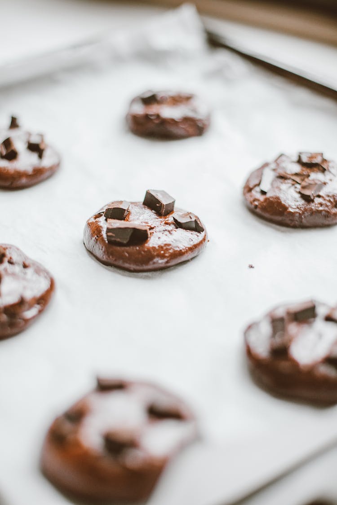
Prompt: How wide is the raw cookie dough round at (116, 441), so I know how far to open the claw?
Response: Approx. 2.3 in.

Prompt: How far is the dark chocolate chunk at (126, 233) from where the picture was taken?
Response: Approx. 14.1 in.

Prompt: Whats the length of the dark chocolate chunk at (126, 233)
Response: Approx. 0.8 in.

